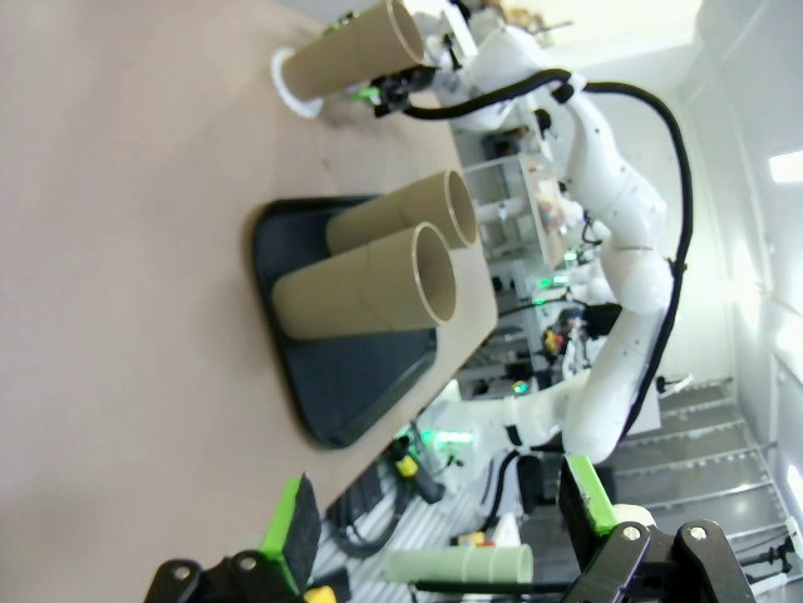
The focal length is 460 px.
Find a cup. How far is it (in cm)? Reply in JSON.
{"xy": [436, 200], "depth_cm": 44.1}
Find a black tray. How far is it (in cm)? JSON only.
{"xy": [346, 380], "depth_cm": 50.6}
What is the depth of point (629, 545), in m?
0.08
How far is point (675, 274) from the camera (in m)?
0.62
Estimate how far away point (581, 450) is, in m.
0.81
